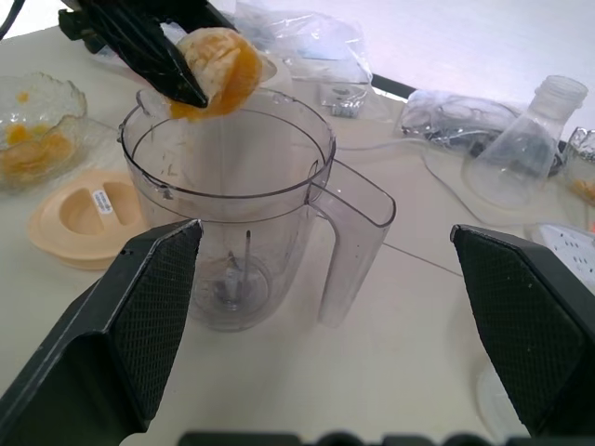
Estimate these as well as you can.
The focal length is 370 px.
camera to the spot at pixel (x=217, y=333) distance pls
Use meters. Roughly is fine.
approximately 0.31 m

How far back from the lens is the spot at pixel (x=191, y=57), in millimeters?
approximately 187 mm

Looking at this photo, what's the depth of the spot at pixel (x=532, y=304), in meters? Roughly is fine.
approximately 0.07 m

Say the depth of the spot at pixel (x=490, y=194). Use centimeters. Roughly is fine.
approximately 49 cm

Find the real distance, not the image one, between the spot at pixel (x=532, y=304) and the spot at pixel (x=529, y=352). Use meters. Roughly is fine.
approximately 0.01 m

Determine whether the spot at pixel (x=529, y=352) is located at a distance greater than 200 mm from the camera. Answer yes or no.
no

